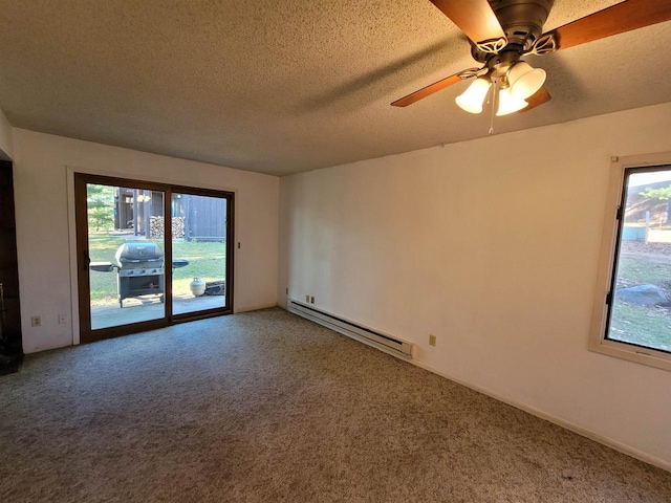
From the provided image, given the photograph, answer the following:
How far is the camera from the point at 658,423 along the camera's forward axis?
6.09 feet

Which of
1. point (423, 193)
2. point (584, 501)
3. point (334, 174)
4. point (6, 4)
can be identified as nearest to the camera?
point (6, 4)

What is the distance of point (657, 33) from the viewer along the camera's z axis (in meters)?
1.22

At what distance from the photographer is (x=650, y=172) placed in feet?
6.22

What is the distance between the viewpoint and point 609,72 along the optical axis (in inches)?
60.3

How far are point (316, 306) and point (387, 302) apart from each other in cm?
135

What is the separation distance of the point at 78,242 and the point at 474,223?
433 centimetres

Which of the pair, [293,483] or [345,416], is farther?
[345,416]

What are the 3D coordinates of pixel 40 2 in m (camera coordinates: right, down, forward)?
(-1.23, -1.04, 1.18)

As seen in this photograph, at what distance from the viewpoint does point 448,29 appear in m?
1.26

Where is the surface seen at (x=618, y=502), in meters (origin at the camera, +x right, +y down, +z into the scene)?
(1.59, 1.41, 1.59)

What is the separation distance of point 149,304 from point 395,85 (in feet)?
13.4

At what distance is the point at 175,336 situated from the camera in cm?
362

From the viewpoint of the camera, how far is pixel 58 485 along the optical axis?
1.55 m

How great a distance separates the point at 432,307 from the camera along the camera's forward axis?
2979 mm

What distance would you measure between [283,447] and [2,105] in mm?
3402

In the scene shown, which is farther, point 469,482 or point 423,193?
point 423,193

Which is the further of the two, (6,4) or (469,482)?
(469,482)

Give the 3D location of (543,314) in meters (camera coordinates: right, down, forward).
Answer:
(1.69, 0.51, 2.29)

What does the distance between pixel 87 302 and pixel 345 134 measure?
3.58 meters

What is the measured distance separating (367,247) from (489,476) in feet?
7.94

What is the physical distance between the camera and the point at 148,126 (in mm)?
2629

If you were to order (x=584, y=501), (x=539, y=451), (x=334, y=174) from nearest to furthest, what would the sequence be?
1. (x=584, y=501)
2. (x=539, y=451)
3. (x=334, y=174)
